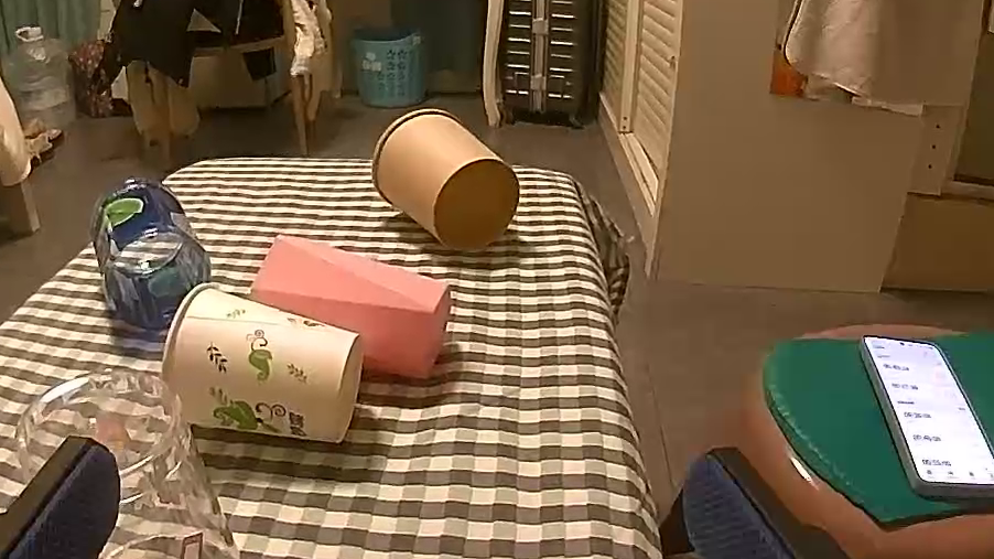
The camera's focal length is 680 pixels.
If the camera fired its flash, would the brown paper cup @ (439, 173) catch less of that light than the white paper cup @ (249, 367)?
yes
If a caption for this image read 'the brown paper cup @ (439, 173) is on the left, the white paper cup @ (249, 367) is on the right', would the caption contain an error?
yes
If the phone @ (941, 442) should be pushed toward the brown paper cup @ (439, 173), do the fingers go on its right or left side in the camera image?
right
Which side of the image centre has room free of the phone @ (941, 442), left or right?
left
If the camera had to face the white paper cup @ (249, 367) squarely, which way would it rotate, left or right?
left
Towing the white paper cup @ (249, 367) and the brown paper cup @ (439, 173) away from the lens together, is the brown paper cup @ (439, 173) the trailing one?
no
